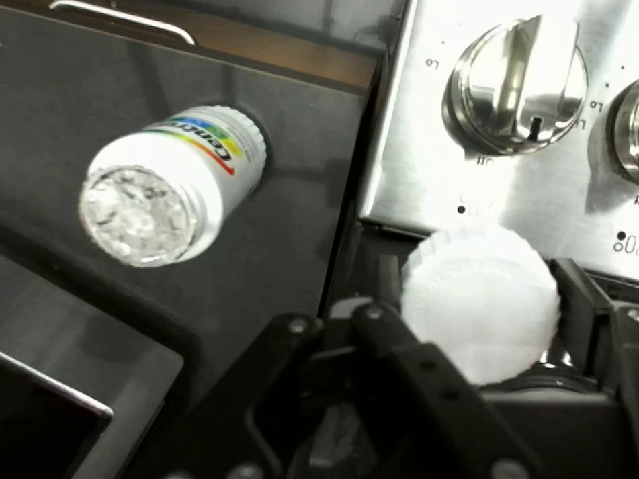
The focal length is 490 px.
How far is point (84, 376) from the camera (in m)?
0.255
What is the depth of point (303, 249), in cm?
29.8
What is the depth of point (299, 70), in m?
0.268
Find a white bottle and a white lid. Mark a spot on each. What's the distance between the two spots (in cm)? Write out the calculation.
White bottle: at (171, 177), depth ≈ 17.8 cm
White lid: at (482, 299), depth ≈ 16.1 cm
Gap across the image ≈ 11.7 cm
Depth gap = 17.8 − 16.1 = 1.7 cm
Straight-line distance = √(gap across the image² + depth gap²) = √(11.7² + 1.7²) = 11.8 cm
